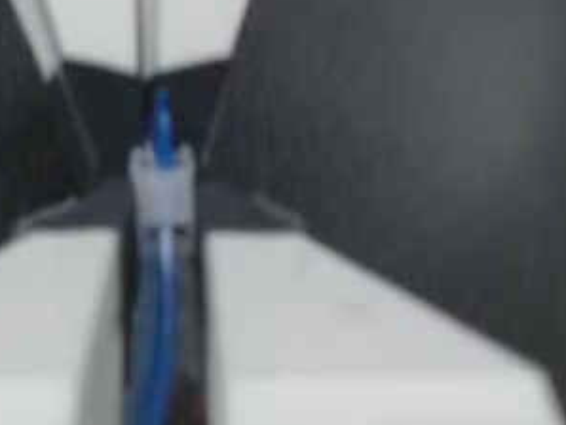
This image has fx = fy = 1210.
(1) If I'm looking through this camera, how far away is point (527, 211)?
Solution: 328 millimetres
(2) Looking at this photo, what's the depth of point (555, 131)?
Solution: 339 millimetres
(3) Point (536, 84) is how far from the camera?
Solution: 343 millimetres
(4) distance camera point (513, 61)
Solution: 344 millimetres
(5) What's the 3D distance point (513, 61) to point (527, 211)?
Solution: 45 millimetres
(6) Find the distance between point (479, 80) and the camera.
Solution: 340 millimetres
